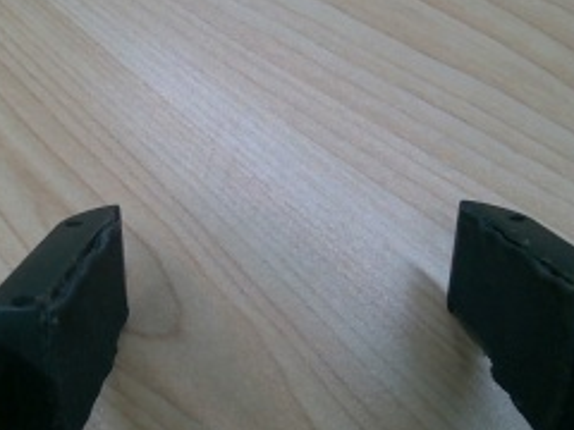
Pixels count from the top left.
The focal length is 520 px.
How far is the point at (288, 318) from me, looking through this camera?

about 10.6 cm

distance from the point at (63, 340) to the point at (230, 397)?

about 4.4 cm

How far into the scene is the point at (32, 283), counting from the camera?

about 6.3 cm

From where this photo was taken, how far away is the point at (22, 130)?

about 12.4 cm

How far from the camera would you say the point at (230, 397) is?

about 9.8 cm

